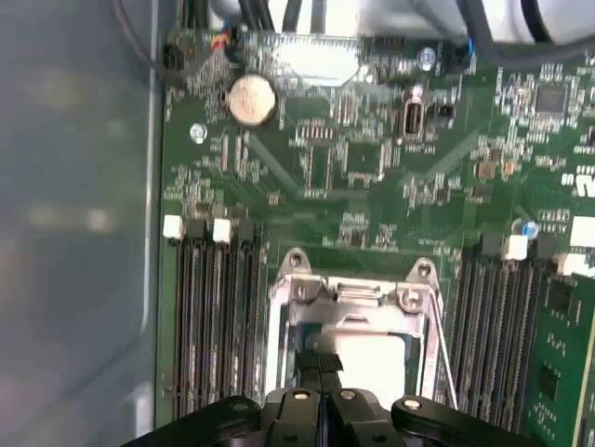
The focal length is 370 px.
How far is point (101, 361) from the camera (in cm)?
13.6
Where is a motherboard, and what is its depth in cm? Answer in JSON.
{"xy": [378, 199], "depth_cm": 16.1}
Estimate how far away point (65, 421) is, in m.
0.119
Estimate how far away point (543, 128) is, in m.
0.153
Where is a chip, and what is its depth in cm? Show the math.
Location: (550, 101)
Edges: (536, 98), (565, 100)
Apparent size = √((565 - 536)² + (100 - 98)²) = 29 px
Physical size ≈ 1.2 cm
Distance = focal length · physical size / apparent size = 370 · 1.2 / 29 = 15.3 cm
